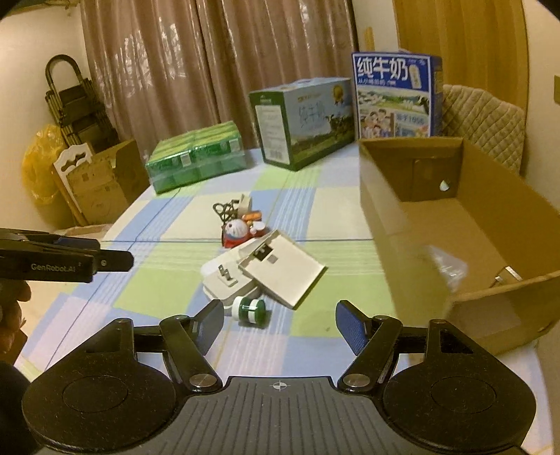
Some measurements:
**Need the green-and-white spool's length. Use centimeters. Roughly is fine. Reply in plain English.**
In real life, the green-and-white spool is about 4 cm long.

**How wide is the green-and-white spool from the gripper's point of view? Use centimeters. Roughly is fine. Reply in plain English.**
The estimated width of the green-and-white spool is 3 cm.

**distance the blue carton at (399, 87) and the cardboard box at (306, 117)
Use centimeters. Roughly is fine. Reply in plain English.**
Between the blue carton at (399, 87) and the cardboard box at (306, 117), the distance is 25 cm.

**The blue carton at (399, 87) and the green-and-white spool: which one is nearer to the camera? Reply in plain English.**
Checking the blue carton at (399, 87) against the green-and-white spool, the one with less depth is the green-and-white spool.

